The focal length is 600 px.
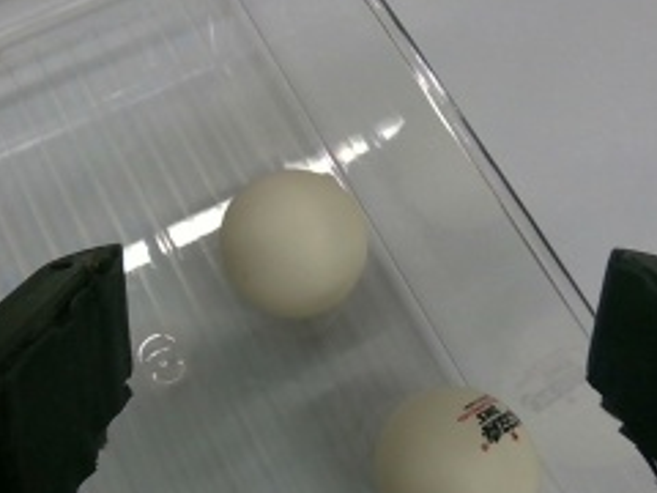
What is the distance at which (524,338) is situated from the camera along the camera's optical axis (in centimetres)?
18.5

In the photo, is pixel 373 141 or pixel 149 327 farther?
pixel 373 141

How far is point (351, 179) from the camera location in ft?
0.641

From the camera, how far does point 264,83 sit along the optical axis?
20.2 centimetres

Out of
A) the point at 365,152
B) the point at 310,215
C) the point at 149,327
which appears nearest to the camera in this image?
the point at 310,215

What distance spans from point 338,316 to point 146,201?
7.1cm

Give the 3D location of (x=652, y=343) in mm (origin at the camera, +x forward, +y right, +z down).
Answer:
(84, 45, 14)

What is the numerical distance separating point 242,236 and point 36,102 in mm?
95

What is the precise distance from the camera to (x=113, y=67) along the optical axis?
20.0cm

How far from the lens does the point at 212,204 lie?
18.9cm

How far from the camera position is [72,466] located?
0.077 metres

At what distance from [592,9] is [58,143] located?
0.194 m

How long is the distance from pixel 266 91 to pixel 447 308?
0.093m

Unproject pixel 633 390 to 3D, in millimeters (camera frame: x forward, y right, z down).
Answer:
(87, 44, 21)

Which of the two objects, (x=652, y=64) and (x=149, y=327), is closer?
(x=149, y=327)

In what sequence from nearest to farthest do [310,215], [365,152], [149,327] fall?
[310,215] < [149,327] < [365,152]

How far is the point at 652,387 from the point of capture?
84 mm

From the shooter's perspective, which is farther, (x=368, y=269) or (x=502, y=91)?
(x=502, y=91)

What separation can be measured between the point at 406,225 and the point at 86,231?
0.101m

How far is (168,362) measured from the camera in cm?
17.5

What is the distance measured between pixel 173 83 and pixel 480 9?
0.112 meters

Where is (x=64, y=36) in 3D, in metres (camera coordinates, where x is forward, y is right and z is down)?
(0.202, -0.091, -0.072)

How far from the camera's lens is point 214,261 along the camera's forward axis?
18.4 centimetres
